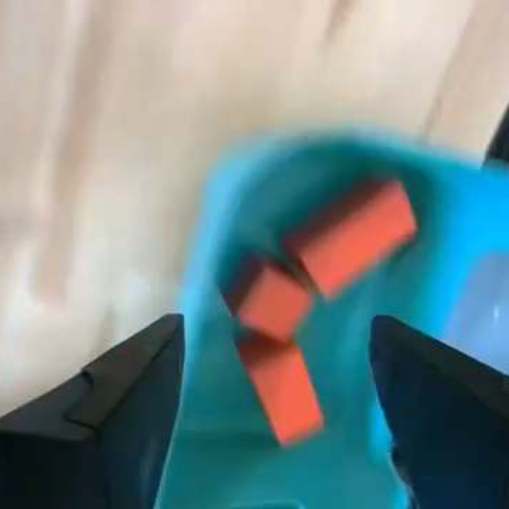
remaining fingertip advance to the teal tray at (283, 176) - 5.4 inches
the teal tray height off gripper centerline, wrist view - up by 0.6 inches
